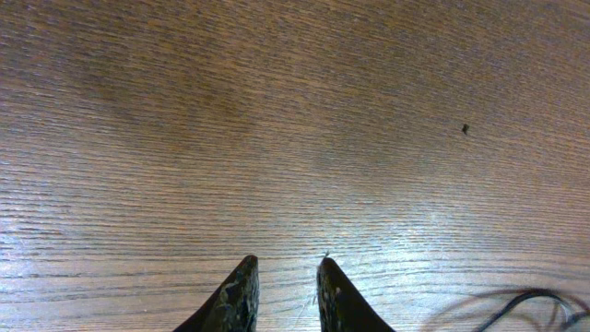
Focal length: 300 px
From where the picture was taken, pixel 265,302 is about 0.15 m away.
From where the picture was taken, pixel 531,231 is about 0.18 m away.
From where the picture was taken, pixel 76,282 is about 0.12 m away.
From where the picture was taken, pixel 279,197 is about 0.13 m away.
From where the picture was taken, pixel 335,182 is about 0.14 m away.
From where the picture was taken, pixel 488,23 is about 0.13 m away.
